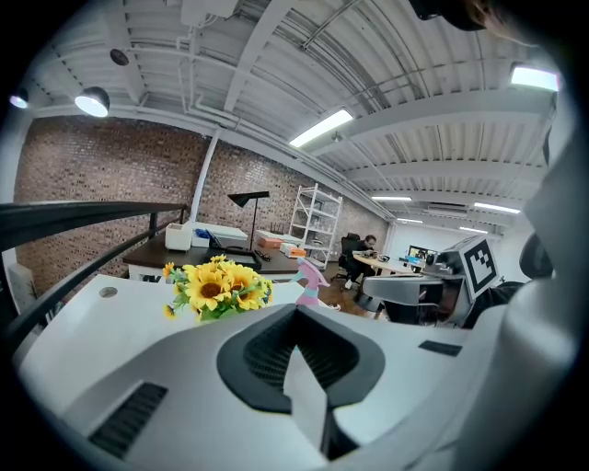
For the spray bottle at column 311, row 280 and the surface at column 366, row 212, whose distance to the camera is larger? The surface at column 366, row 212 is more distant.
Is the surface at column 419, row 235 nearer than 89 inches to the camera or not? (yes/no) No.
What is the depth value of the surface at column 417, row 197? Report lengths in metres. 3.555 metres or so.
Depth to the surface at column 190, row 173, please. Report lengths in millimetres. It's 2197 millimetres away.
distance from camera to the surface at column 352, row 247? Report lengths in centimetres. Maybe 281.9 centimetres.
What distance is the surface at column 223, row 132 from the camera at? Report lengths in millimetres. Its depth is about 2311 millimetres.
